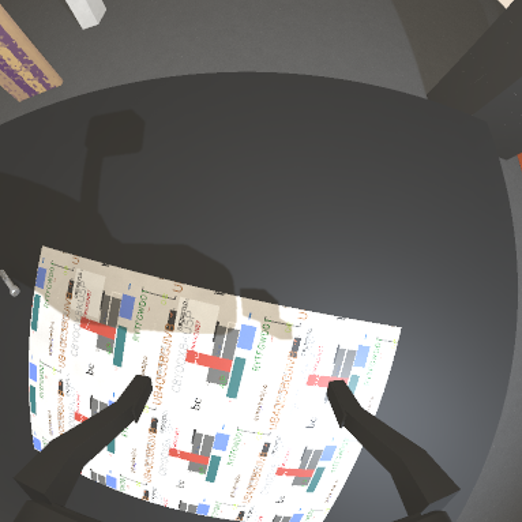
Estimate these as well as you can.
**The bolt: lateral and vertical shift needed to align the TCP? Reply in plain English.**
Adjust 19.7 centimetres left and 3.6 centimetres up.

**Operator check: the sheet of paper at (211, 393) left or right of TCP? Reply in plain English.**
My answer: left.

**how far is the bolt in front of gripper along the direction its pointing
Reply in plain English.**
About 4.6 centimetres along the axis.

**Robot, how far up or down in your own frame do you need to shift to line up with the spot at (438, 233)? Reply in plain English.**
I'd say 7.8 centimetres up.

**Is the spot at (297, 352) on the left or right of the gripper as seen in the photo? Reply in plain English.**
I'm going with right.

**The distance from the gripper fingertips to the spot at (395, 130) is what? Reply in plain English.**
It's 23.7 centimetres.

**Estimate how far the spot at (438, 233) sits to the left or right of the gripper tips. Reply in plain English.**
Looks like 16.7 centimetres right.

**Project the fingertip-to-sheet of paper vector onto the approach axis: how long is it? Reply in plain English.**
The sheet of paper is 3.6 centimetres ahead.

